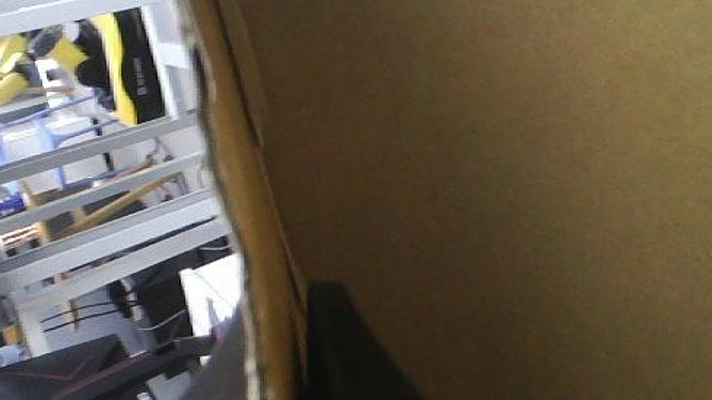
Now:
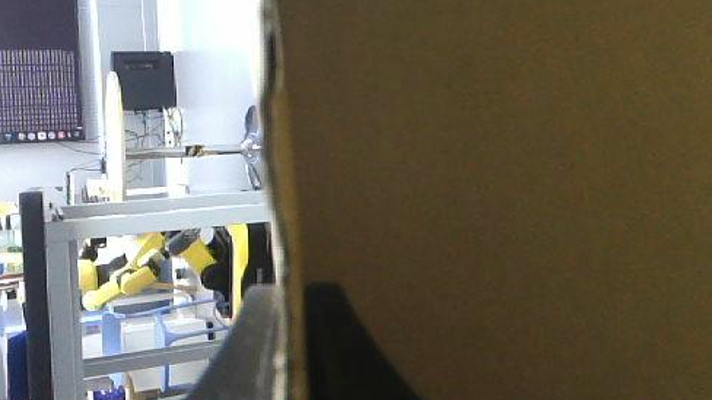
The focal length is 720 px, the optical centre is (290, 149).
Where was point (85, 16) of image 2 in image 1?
out of view
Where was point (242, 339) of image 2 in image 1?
on the gripper
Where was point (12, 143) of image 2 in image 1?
out of view
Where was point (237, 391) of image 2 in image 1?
on the gripper
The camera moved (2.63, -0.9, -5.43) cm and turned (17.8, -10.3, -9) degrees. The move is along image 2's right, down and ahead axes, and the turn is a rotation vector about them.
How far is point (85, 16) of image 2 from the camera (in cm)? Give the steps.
In image 1: out of view, so can't triangulate
Depth by eye ≈ 380.9 cm
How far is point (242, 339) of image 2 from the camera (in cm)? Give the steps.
In image 1: it moves with the camera, so can't triangulate
Depth by eye ≈ 9.7 cm
